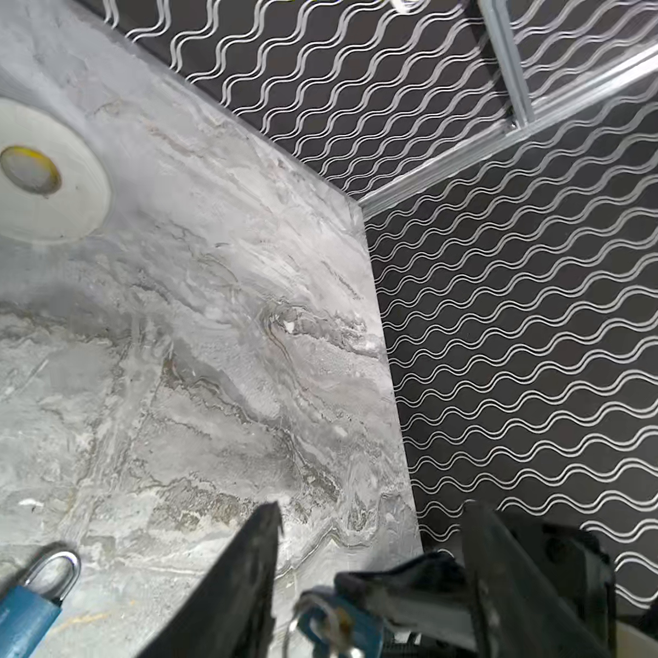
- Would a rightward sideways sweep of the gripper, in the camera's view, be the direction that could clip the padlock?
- No
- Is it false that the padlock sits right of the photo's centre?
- Yes
